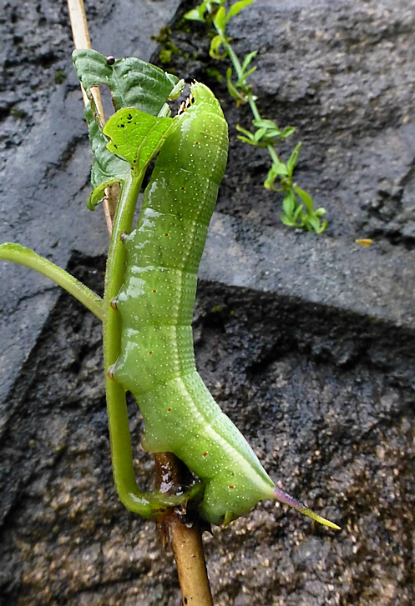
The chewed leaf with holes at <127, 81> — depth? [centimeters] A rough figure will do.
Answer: 10 centimeters
